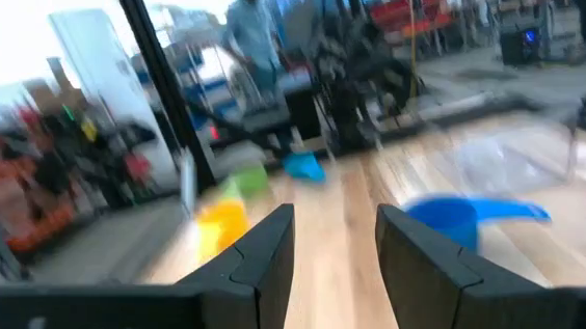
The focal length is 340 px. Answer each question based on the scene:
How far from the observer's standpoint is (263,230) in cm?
8.4

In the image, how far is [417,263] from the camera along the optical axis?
0.245 ft

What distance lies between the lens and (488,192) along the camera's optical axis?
43.2 centimetres

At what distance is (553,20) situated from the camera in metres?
3.587

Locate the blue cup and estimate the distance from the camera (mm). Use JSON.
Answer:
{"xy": [452, 217], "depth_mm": 372}

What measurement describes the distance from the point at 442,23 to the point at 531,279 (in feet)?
14.312

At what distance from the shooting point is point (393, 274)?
8.9cm

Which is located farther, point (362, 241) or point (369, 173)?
point (369, 173)

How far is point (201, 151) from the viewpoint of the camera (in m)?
0.771

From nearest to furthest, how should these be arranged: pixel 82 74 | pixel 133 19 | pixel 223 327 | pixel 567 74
1. pixel 223 327
2. pixel 133 19
3. pixel 82 74
4. pixel 567 74

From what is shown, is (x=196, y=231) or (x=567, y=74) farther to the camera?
(x=567, y=74)

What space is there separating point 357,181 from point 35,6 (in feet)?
9.020

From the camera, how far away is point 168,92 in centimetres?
74.0

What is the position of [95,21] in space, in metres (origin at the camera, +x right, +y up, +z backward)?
(-1.374, 0.998, -2.382)

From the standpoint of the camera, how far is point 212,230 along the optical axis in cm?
50.0

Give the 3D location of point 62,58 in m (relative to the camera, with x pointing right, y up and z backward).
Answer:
(-1.585, 0.732, -2.372)

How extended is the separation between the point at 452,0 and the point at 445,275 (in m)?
4.623

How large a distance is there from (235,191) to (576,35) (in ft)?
14.854
